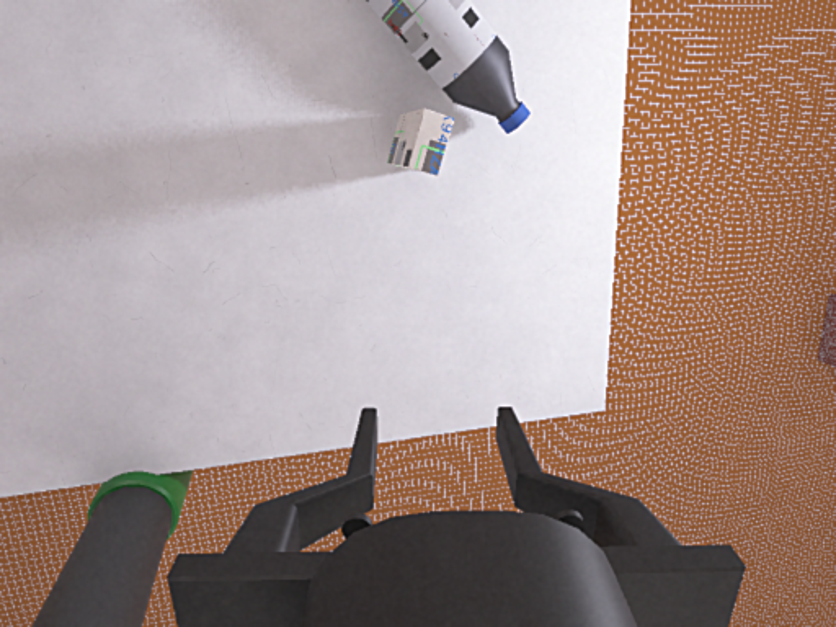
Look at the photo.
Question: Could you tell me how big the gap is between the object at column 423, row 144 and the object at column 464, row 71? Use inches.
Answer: 1 in

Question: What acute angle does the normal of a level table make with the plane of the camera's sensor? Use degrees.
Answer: 70 degrees

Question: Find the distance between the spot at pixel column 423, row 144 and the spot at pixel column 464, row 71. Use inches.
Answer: 4 in

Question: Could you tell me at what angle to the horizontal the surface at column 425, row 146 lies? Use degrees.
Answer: 1 degree

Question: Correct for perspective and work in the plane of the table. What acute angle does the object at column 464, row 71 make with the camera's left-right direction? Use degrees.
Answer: 46 degrees

